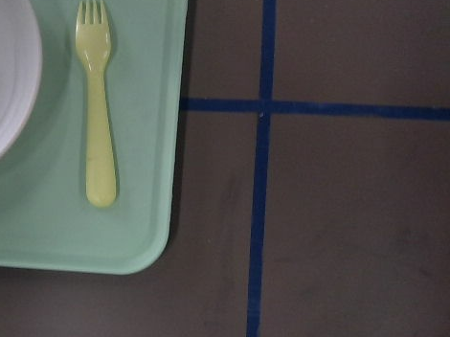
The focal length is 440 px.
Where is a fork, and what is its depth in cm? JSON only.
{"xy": [98, 103], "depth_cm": 33.0}
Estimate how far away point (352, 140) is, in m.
0.335
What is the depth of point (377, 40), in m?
0.336
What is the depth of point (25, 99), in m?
0.321
